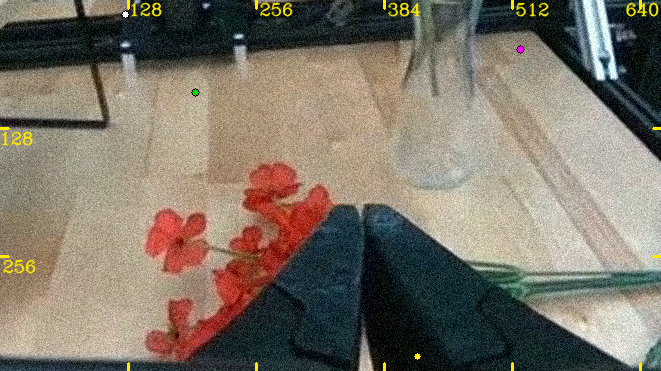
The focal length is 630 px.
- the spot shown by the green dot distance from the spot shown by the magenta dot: 318 mm
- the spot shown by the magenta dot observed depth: 623 mm
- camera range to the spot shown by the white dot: 615 mm
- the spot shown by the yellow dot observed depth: 72 mm
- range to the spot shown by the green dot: 555 mm
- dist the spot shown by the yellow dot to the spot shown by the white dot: 616 mm
